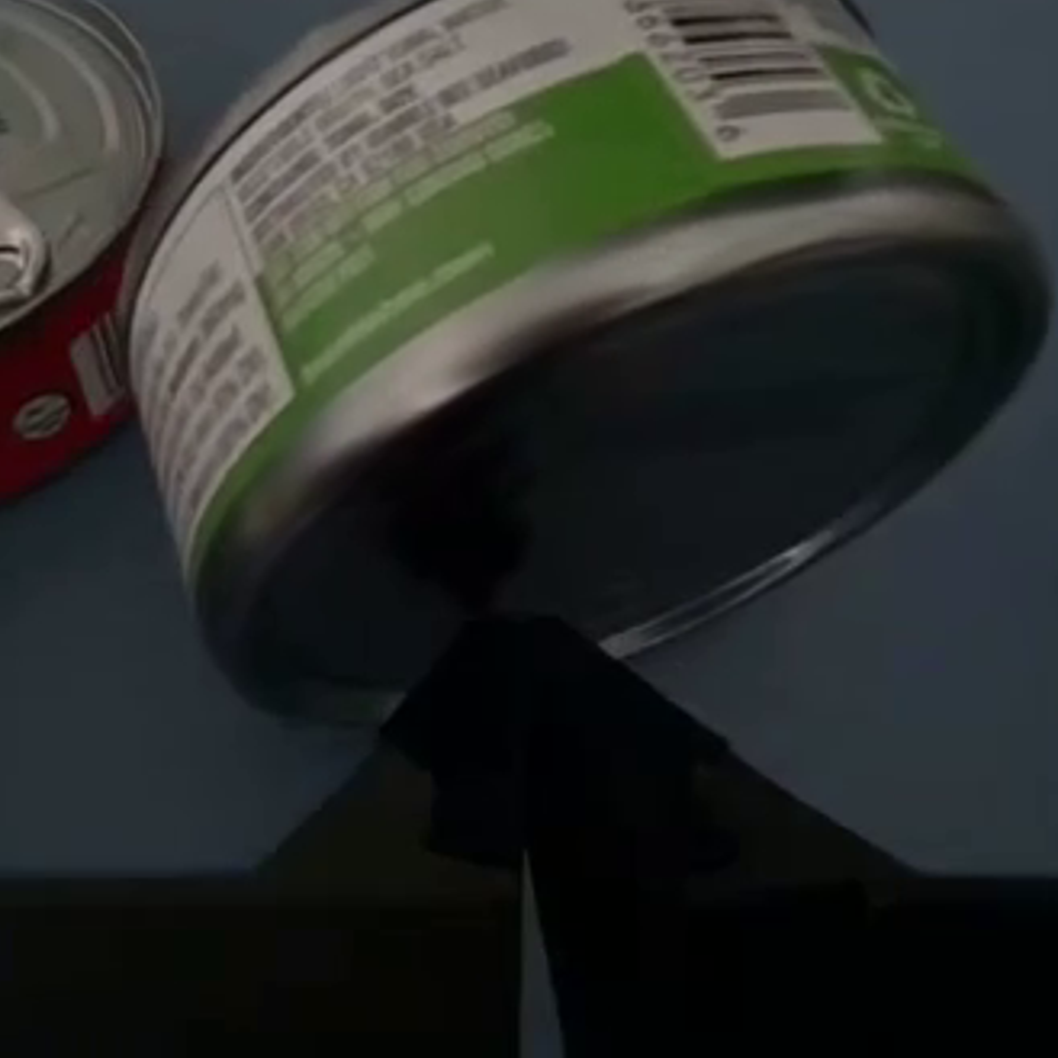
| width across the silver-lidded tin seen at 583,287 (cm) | 6.4 |
